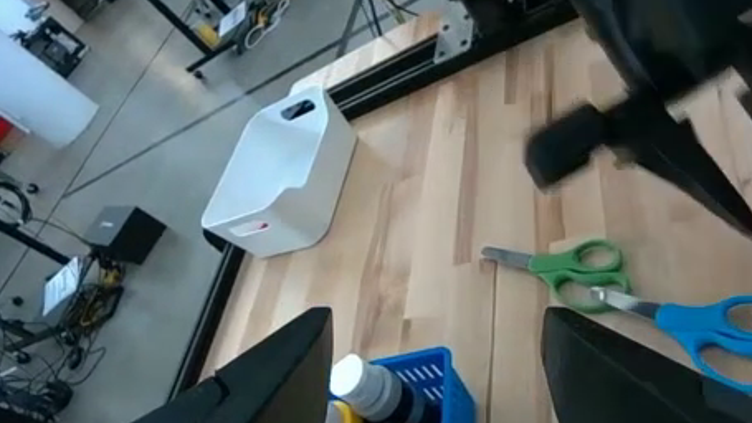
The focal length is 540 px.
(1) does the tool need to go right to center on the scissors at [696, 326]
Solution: yes
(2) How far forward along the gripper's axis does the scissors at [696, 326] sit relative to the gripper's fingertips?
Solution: about 17.8 cm
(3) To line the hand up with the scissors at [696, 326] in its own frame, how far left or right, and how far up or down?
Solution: 16.7 cm to the right and 10.1 cm down
